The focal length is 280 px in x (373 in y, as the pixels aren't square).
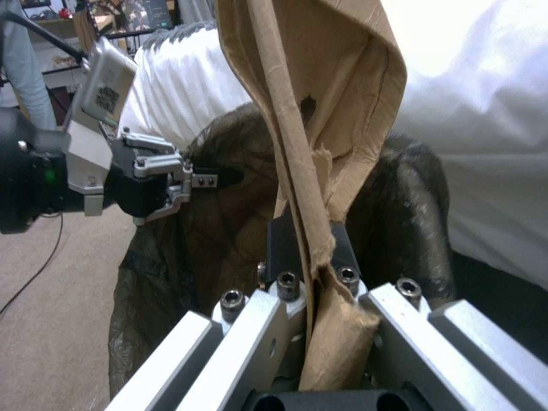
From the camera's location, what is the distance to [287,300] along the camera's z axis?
9.5 centimetres

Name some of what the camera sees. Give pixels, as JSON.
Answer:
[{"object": "brown paper", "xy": [319, 115]}]

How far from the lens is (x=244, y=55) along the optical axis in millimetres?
110

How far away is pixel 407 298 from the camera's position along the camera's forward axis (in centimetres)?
8.7

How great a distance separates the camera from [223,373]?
64mm

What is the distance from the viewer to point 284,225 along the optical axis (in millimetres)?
125

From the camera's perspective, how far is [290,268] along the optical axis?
106 millimetres

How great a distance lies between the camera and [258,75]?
108mm
